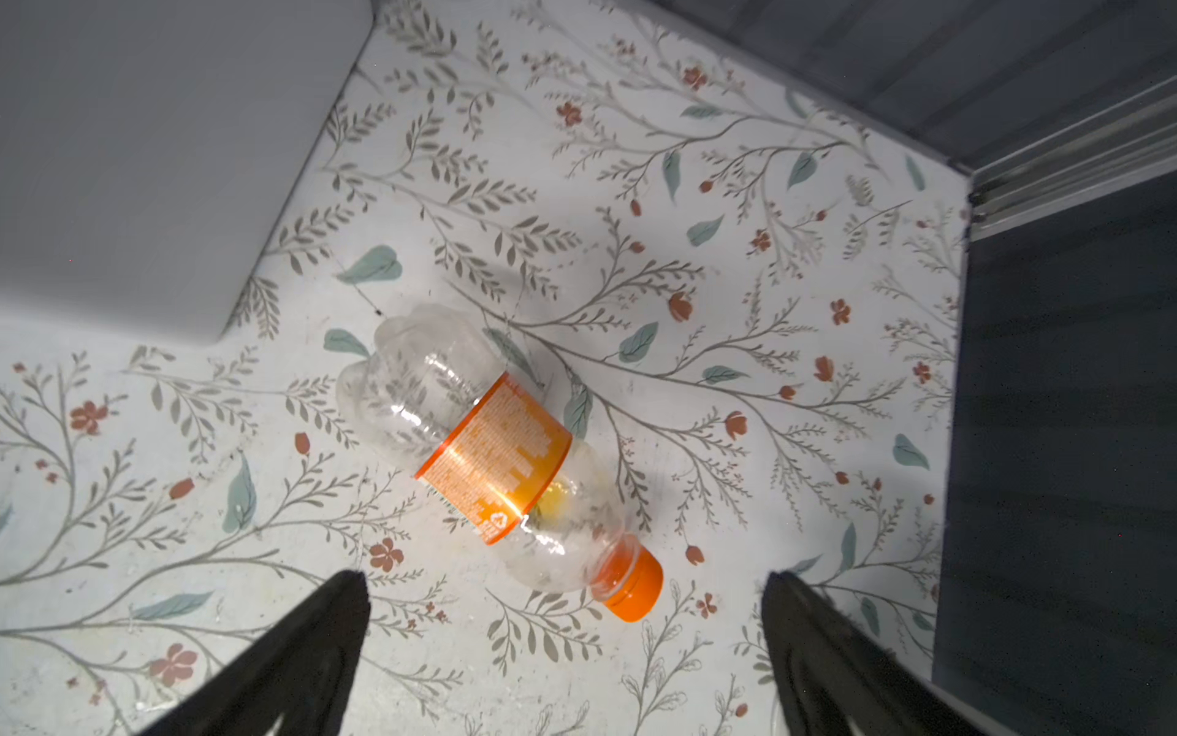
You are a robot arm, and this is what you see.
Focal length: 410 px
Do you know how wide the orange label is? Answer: 5.0 cm
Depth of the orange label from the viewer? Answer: 15.8 cm
